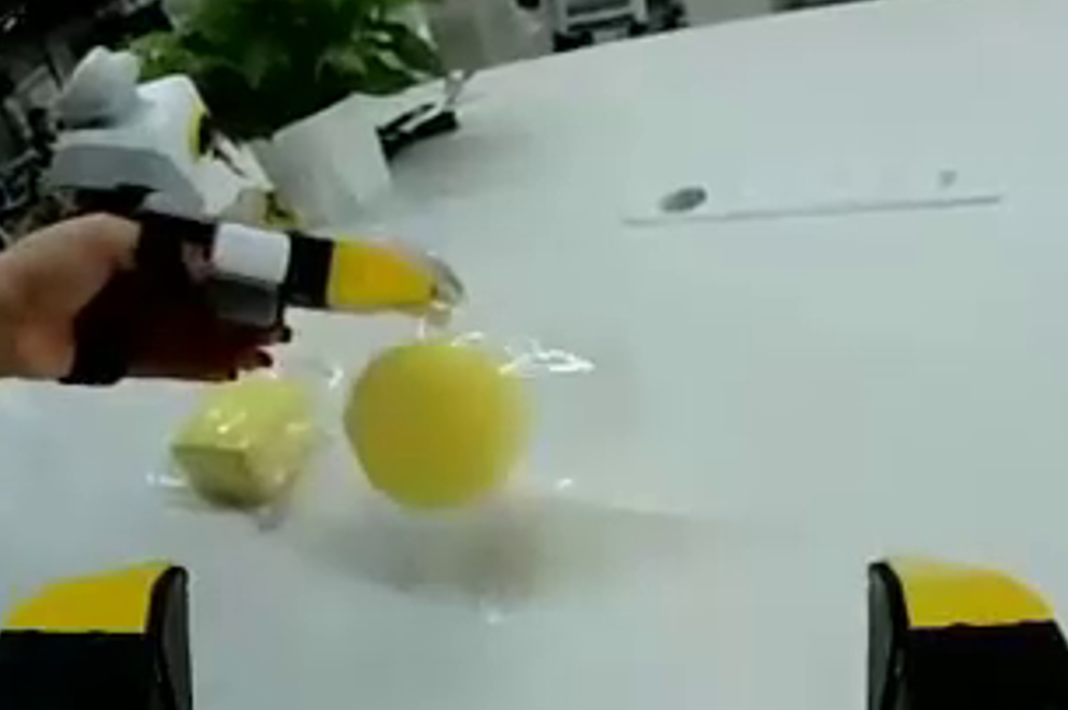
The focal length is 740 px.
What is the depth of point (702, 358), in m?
0.409
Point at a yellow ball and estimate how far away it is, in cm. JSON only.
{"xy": [439, 421], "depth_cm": 28.9}
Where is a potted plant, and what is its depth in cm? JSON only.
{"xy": [299, 33], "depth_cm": 75.3}
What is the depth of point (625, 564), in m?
0.300
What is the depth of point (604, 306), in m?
0.496
